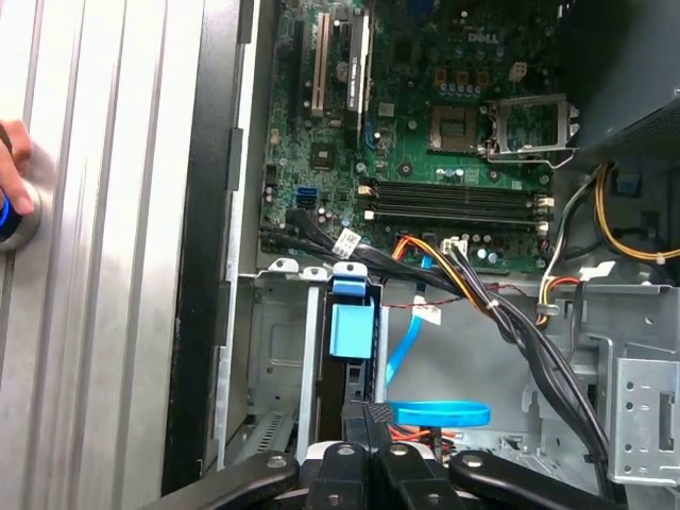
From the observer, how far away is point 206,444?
20.0 cm

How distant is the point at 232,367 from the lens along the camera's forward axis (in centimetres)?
30.0

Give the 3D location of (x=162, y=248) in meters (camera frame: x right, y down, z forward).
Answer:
(-0.158, -0.011, 0.379)

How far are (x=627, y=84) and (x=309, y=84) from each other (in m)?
0.232

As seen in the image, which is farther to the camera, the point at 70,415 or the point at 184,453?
the point at 70,415

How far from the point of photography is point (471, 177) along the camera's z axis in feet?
1.176

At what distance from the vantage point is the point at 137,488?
0.367 meters

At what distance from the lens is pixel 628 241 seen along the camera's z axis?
14.15 inches

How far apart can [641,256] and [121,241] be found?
428 millimetres

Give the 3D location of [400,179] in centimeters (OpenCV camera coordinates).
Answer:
(5.3, -6.9, 36.0)

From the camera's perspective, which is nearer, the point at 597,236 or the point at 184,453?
the point at 184,453

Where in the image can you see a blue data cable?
(441,411)

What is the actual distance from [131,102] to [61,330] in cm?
21.8

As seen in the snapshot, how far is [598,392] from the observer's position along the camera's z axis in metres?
0.344

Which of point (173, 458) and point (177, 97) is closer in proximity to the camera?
point (173, 458)

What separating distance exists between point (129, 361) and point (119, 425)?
0.057 meters

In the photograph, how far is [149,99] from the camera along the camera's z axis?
0.388m

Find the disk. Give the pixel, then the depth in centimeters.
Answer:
(351, 324), 21.4 centimeters

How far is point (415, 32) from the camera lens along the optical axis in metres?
0.367
